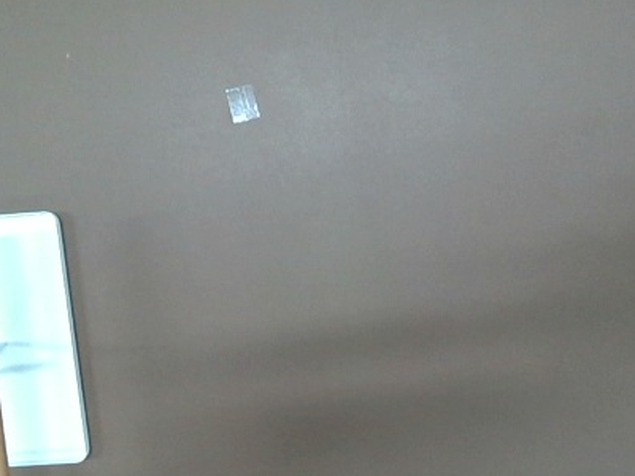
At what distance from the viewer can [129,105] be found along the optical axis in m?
0.561

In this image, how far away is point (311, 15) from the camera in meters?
0.551

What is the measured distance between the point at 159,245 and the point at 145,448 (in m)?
0.196

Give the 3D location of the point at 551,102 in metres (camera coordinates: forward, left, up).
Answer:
(0.549, -0.208, 0.120)

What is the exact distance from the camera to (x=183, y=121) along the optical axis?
56.0 cm

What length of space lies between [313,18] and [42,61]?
0.245 m

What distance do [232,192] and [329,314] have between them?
5.60 inches

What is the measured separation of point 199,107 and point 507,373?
373mm

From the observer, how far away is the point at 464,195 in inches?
21.89

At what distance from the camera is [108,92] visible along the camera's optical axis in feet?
1.839

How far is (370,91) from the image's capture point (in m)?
0.553

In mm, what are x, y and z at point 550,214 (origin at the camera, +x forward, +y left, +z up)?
(554, -210, 20)

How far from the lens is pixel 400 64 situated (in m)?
0.551

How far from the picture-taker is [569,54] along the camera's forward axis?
1.790ft

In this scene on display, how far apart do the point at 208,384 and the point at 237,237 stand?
0.142 metres

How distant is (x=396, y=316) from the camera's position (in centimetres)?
56.4

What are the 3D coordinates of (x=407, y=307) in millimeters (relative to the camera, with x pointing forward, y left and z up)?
(563, -83, -64)

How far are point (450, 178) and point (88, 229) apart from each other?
13.11 inches
